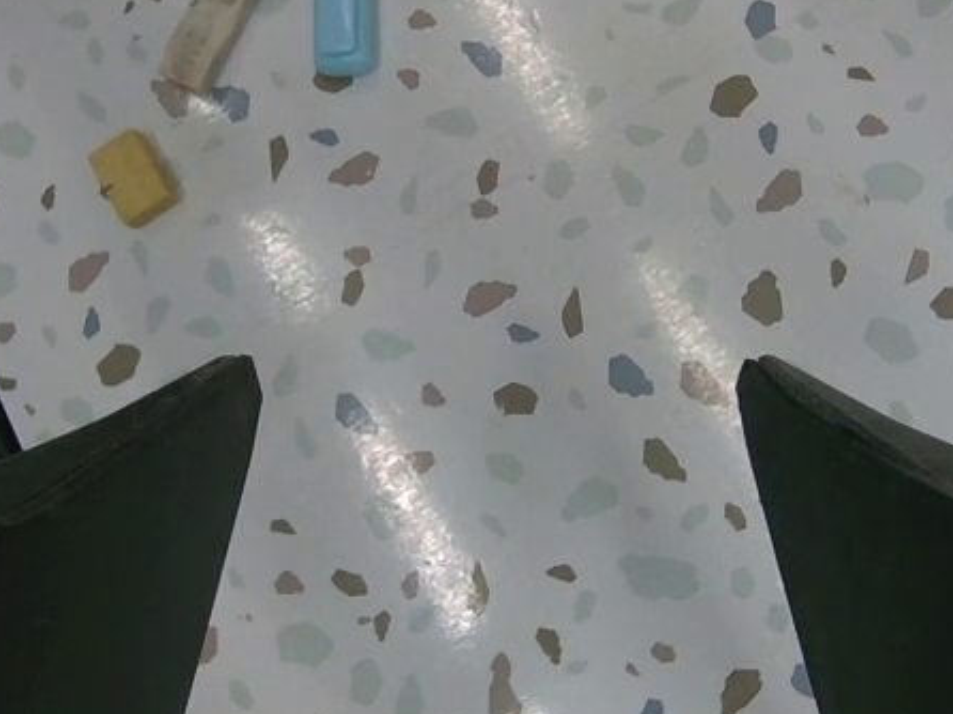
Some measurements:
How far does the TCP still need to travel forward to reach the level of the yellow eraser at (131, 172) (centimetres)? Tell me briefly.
Something like 15.7cm.

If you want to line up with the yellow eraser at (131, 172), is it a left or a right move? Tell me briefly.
For the yellow eraser at (131, 172), it's left.

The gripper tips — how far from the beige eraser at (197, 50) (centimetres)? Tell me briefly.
The fingertips are 24.1cm from the beige eraser at (197, 50).

